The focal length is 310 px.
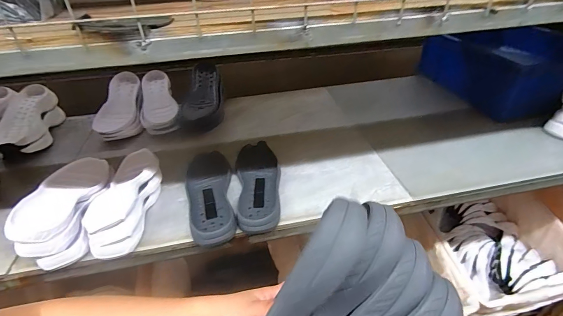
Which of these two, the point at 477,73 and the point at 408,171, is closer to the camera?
the point at 408,171

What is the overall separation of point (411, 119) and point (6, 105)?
4.086 ft

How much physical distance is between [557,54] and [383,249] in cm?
88.9

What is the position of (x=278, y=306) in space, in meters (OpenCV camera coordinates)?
(-0.002, 0.125, 0.257)

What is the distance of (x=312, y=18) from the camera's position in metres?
0.401

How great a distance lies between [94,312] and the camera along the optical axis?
34.4 centimetres

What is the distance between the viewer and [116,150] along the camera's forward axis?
2.833ft

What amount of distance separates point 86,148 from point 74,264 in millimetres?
410

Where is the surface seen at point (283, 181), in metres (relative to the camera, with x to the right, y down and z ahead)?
(0.005, 0.055, 0.729)

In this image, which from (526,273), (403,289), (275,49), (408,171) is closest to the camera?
(403,289)

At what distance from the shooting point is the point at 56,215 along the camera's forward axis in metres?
0.560

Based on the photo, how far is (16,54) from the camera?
1.171 feet

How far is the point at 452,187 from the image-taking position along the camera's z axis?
0.688 metres

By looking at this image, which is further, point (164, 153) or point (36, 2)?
point (164, 153)

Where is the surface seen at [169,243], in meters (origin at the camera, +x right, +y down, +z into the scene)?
(-0.216, 0.165, 0.592)

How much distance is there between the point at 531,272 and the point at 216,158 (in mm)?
1153

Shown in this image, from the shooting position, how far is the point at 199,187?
713 millimetres

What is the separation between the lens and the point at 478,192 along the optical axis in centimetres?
68.7

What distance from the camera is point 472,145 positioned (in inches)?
32.14

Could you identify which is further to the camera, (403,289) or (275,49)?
(275,49)

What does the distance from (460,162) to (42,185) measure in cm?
94.0

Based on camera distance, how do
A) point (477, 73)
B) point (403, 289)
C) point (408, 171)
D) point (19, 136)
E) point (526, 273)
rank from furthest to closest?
1. point (526, 273)
2. point (477, 73)
3. point (19, 136)
4. point (408, 171)
5. point (403, 289)

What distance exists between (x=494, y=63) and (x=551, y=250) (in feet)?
2.447
